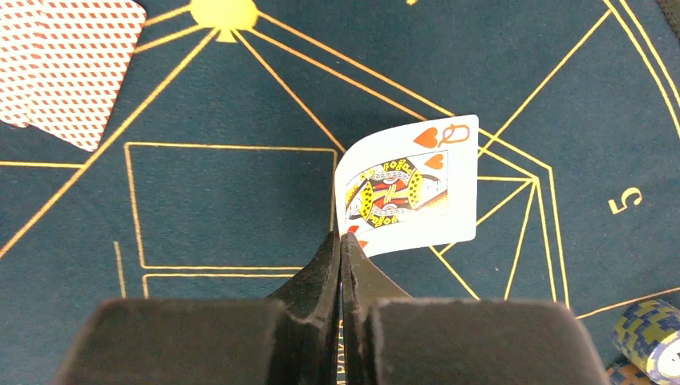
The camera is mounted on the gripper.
1. Please tell me the depth of the surface at [601, 63] as seen from the camera. (Unit: cm) Leave out the unit.
15.4
2. How much depth separates the surface at [77, 91] from the surface at [58, 302]? (Unit: cm) Leave out the unit.
2.9
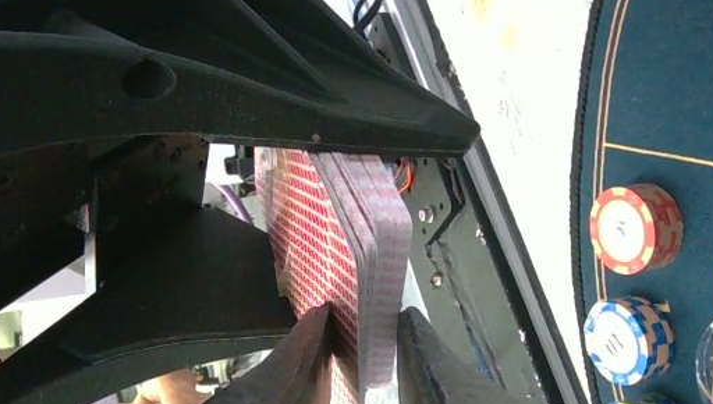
3. Please tell me the depth of the surface at [89, 55] as seen from the camera. (Unit: cm) Leave out the unit.
10.4
4. How much depth separates the surface at [194, 18] from the surface at [628, 197]? (Unit: cm) Leave out the unit.
11.8
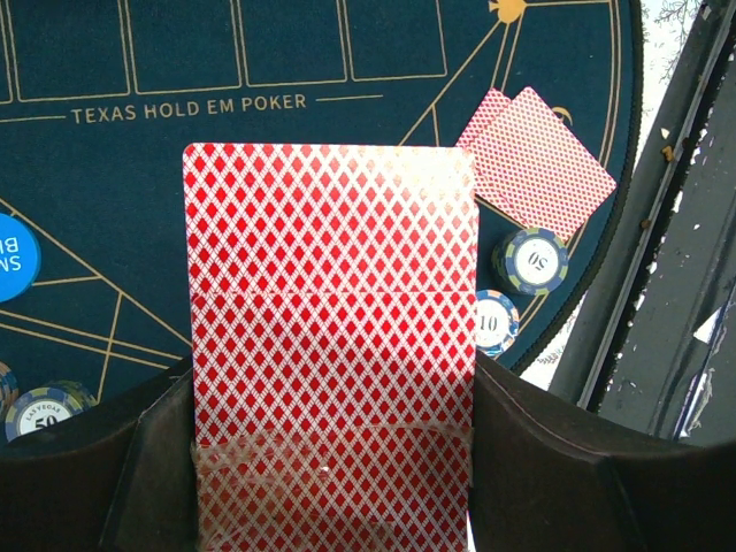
5. Please tell me the depth of the surface at [219, 183] as seen from the camera. (Unit: cm) Leave out the unit.
10.0
